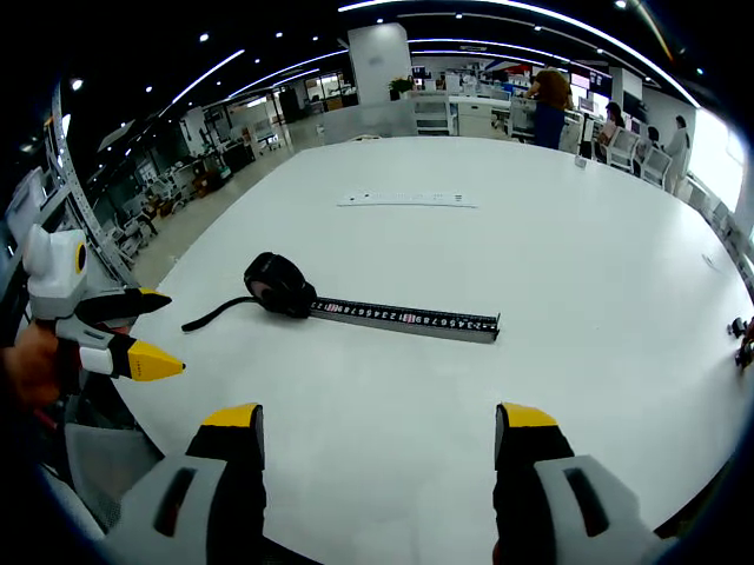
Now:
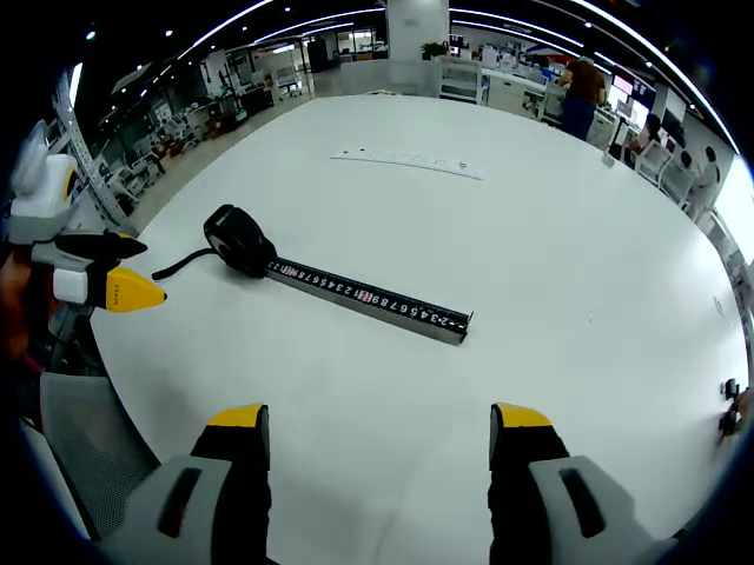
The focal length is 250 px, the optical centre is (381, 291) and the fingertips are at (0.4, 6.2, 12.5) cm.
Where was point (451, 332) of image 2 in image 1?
[485, 333]
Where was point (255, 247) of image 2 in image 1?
[299, 290]
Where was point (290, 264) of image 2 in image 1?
[333, 301]
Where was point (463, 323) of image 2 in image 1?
[494, 324]
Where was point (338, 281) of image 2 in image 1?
[382, 310]
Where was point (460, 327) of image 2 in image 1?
[492, 328]
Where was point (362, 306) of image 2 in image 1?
[407, 327]
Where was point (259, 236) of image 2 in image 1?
[301, 279]
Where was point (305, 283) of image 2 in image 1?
[352, 316]
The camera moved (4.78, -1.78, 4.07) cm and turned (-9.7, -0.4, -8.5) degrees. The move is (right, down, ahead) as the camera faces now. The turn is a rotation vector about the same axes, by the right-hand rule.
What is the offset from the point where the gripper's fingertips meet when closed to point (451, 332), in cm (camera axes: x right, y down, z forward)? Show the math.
Match in image 1: (485, 333)
Lens distortion: too large to triangulate
Depth by eye ≈ 21.9 cm
Right of the camera ≈ 6.4 cm
Down from the camera ≈ 3.8 cm
From the fingertips = (right, down, depth) − fingertips = (6.4, 3.8, 21.9) − (0.4, 6.2, 12.5) = (6.0, -2.4, 9.4) cm
Is that point where the fingertips would close? no
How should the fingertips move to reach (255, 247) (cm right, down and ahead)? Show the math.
Match in image 1: (299, 290)
Lens distortion: too large to triangulate
Depth by eye ≈ 25.7 cm
Right of the camera ≈ -14.4 cm
Down from the camera ≈ -5.0 cm
From the fingertips = (right, down, depth) − fingertips = (-14.4, -5.0, 25.7) − (0.4, 6.2, 12.5) = (-14.8, -11.2, 13.2) cm
Is that point where the fingertips would close? no
